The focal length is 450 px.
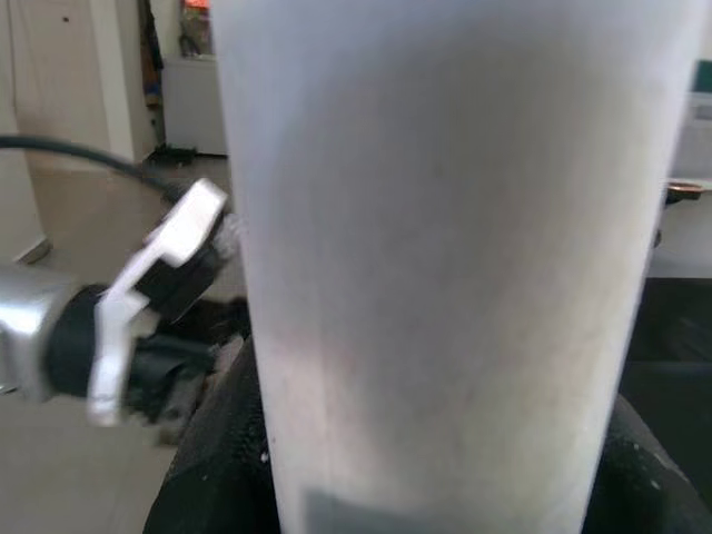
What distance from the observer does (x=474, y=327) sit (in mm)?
47

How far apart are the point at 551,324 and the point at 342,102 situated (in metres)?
0.03

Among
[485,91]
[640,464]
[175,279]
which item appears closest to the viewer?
[485,91]

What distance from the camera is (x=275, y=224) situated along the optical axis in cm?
5.0

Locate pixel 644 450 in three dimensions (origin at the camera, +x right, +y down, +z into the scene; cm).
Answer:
(4.0, 2.6, 6.3)

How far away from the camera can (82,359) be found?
20.6cm

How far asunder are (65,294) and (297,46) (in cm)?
21.9

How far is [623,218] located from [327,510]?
4.9 centimetres

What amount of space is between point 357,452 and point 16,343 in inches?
8.39

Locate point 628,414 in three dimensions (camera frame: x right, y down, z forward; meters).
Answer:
(0.041, 0.023, 0.068)

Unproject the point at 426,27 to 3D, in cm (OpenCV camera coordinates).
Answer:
(0.6, -2.0, 3.9)

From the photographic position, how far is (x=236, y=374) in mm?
73

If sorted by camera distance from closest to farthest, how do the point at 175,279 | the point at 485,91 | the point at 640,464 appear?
the point at 485,91, the point at 640,464, the point at 175,279

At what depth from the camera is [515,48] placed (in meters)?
0.04

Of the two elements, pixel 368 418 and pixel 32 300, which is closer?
pixel 368 418

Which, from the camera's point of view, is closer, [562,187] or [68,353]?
[562,187]

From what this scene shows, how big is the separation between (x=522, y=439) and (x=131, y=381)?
7.73 inches

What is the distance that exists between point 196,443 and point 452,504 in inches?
1.39

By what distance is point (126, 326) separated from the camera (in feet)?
0.60

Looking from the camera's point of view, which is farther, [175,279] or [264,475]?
[175,279]

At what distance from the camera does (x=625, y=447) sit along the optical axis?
0.204ft

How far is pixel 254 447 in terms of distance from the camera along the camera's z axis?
62 mm

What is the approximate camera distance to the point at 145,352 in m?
0.20
